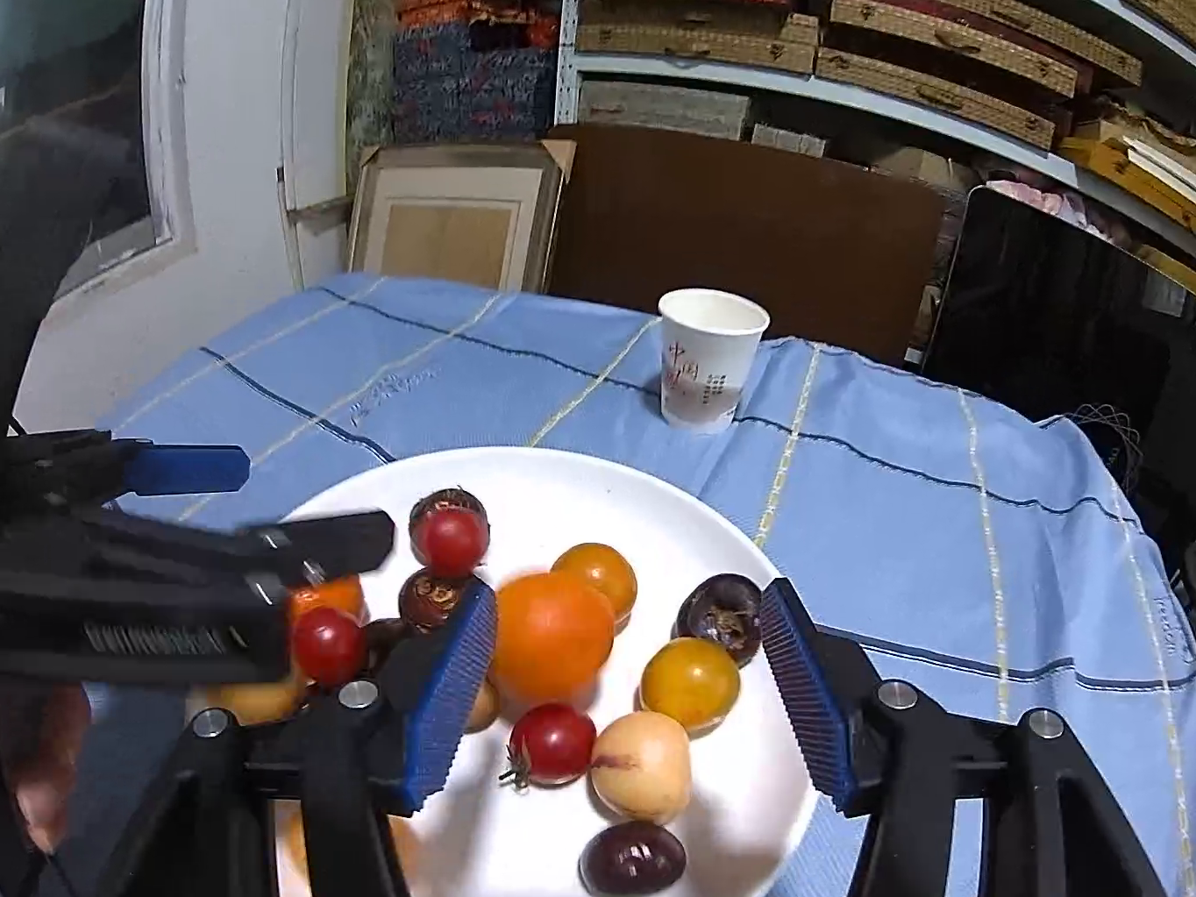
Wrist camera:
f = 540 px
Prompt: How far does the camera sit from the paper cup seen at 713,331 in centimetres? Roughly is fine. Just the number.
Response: 32

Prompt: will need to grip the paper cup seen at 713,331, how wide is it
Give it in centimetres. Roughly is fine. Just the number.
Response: 6

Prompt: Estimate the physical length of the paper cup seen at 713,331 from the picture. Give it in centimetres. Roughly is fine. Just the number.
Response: 10

